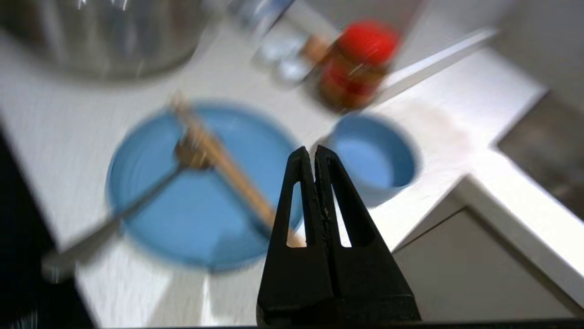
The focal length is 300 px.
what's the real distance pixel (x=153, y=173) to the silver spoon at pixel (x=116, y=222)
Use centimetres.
6.9 cm

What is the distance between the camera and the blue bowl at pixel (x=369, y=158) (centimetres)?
40.4 cm

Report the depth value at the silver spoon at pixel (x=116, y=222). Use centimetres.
27.8 cm

